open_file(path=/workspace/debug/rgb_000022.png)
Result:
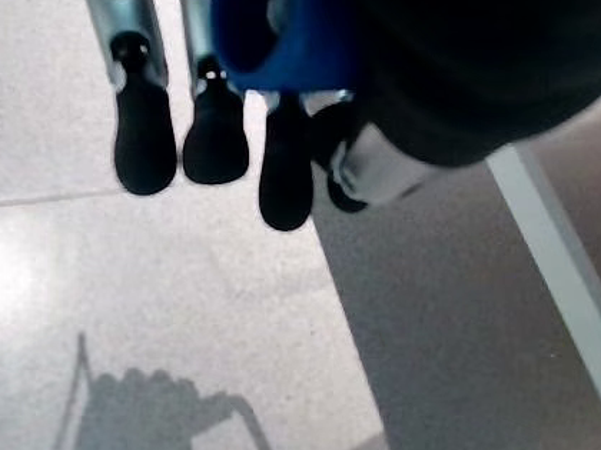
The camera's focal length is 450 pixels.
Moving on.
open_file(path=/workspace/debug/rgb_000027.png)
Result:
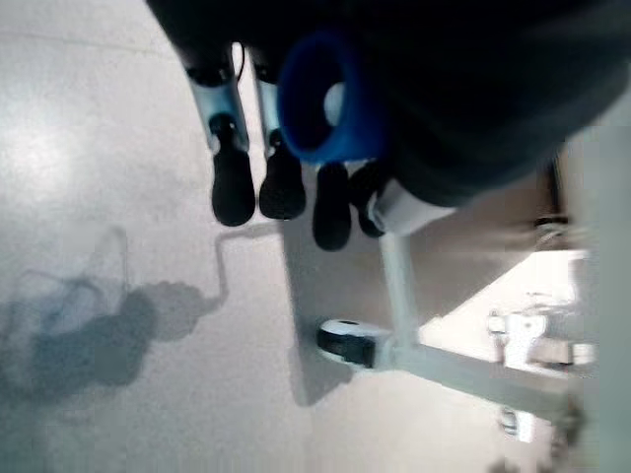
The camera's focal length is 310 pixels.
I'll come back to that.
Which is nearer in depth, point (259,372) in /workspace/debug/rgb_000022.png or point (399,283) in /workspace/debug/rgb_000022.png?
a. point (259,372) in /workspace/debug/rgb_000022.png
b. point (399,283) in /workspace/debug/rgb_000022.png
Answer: a
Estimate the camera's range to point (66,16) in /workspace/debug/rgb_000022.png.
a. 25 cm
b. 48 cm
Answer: b
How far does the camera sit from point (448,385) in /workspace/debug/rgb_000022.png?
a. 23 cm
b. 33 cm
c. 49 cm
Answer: c
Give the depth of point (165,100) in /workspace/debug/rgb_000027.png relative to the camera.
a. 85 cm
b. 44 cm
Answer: b
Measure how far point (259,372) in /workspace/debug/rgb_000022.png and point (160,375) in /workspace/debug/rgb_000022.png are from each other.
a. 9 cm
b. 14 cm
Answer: a
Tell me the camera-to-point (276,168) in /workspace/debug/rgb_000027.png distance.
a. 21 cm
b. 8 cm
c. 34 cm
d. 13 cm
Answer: d
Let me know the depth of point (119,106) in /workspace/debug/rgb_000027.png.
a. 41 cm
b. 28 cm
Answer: a
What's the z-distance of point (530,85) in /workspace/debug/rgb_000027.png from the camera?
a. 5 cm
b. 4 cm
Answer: a
